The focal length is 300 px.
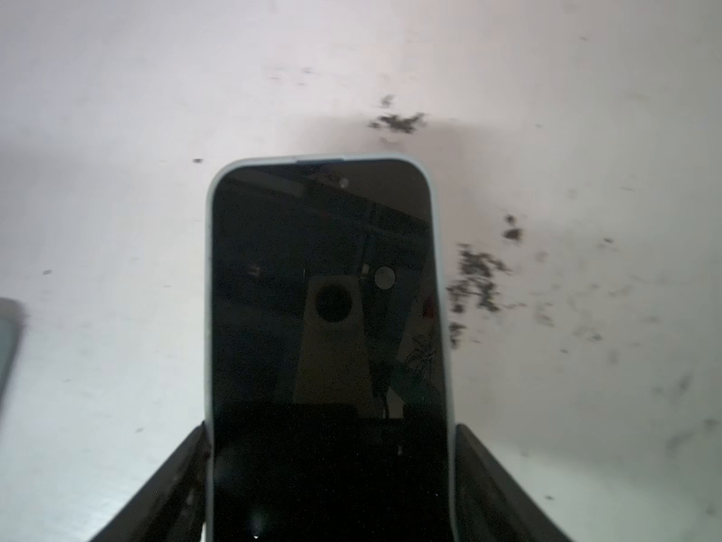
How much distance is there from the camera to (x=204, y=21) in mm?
187

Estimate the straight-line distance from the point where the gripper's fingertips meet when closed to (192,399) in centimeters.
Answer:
8.9

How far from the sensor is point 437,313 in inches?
3.68

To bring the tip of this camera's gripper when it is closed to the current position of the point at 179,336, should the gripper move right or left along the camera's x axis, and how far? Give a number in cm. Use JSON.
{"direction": "left", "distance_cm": 8.4}

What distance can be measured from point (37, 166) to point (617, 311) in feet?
1.08

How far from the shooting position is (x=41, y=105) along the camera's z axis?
0.18m

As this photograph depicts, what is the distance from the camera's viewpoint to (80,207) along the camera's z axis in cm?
16.5

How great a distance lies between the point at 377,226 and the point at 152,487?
0.279ft

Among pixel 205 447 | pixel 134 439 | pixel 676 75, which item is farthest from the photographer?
pixel 676 75

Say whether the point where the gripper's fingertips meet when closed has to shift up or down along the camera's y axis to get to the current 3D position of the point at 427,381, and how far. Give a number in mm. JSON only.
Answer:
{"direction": "up", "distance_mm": 19}

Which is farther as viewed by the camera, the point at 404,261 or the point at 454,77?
the point at 454,77

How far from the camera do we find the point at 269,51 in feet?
0.59

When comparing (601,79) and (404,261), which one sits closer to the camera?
(404,261)

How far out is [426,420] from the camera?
0.09 meters

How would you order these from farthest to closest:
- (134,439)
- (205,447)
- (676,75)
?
(676,75)
(134,439)
(205,447)

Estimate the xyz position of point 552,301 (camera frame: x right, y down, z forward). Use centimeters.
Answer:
(8.7, 1.3, 15.0)

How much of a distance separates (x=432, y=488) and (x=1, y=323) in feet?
0.76

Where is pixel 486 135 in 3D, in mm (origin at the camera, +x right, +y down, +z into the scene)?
(65, -67, 166)

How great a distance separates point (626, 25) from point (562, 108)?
0.190 feet

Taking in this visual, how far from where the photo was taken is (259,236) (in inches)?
3.63

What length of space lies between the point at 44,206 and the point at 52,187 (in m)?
0.01

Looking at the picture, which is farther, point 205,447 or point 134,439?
point 134,439

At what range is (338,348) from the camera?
91 millimetres

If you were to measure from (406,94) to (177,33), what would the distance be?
0.16m

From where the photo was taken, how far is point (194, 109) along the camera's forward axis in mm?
175

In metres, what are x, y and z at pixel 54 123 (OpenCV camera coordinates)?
(-0.199, -0.089, 0.176)

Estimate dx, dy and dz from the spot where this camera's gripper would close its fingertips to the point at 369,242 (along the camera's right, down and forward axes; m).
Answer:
(0.013, -0.057, 0.001)
